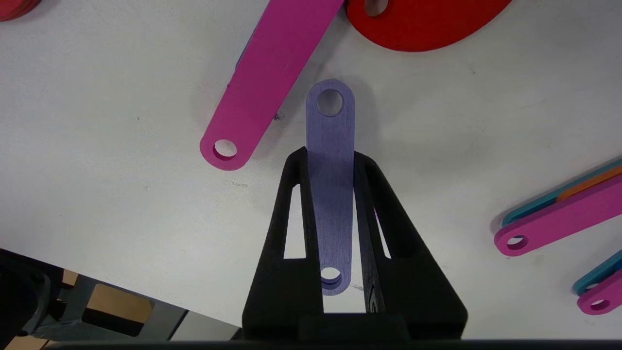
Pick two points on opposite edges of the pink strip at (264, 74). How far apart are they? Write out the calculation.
Physical span ≈ 1.9 cm
Endpoints: (240, 60), (289, 89)
Span in pixels = √((289 − 240)² + (89 − 60)²) = 57 px
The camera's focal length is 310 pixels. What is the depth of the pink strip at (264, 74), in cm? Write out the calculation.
Depth = focal length × physical span ÷ span in pixels = 310 × 1.9 ÷ 57 = 10.3 cm
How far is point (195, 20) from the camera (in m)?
0.110
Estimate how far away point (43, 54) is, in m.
0.117
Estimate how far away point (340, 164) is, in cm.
11.7
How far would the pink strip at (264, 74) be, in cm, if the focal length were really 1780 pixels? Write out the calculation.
Depth = focal length × physical span ÷ span in pixels = 1780 × 1.9 ÷ 57 = 59.3 cm
